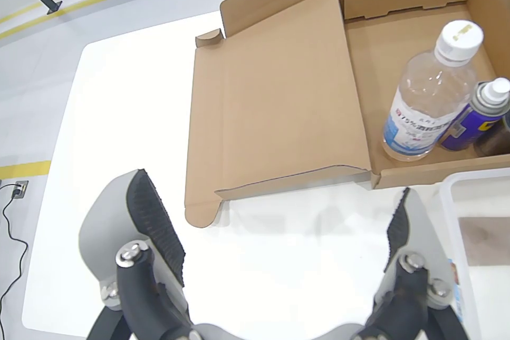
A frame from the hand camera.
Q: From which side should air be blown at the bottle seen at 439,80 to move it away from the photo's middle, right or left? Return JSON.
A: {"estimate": "left"}
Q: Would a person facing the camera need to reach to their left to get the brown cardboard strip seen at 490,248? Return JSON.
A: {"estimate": "yes"}
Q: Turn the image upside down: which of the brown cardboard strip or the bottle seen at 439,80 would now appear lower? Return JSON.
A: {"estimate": "the bottle"}
